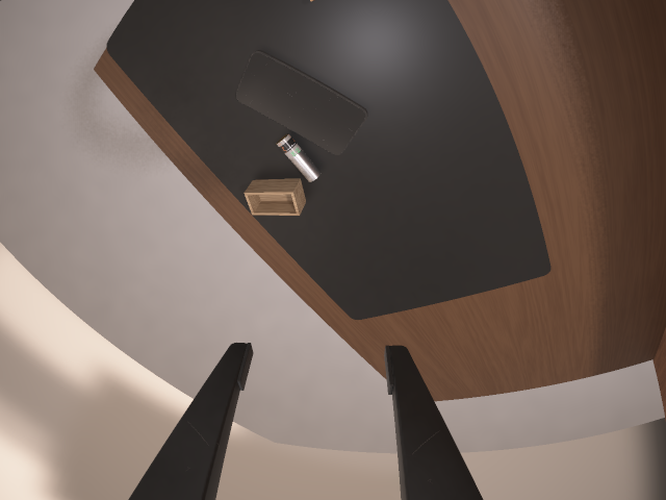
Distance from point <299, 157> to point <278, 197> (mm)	94
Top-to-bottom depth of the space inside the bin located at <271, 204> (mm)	29
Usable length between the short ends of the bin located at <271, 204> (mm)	69
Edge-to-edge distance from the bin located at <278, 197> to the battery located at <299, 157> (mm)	17
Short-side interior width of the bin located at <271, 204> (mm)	33
